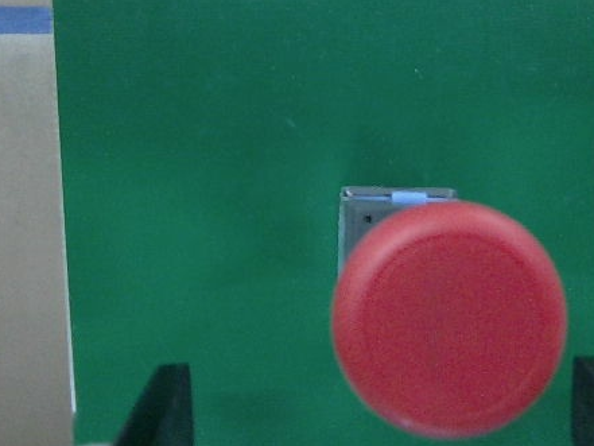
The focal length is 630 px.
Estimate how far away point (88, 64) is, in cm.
16.1
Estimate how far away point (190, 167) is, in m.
0.164
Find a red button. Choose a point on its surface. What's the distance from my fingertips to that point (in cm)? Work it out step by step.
Where the fingertips would meet: pixel (378, 375), depth ≈ 16.0 cm
Red button: pixel (450, 306), depth ≈ 12.3 cm
Ahead = object depth − fingertip depth = 12.3 − 16.0 = -3.7 cm
Right of the fingertips ≈ 1.1 cm
Down from the fingertips ≈ -2.7 cm
Total distance = √(ahead² + right² + down²) = √((-3.7)² + 1.1² + (-2.7)²) = 4.7 cm
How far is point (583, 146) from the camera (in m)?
0.169
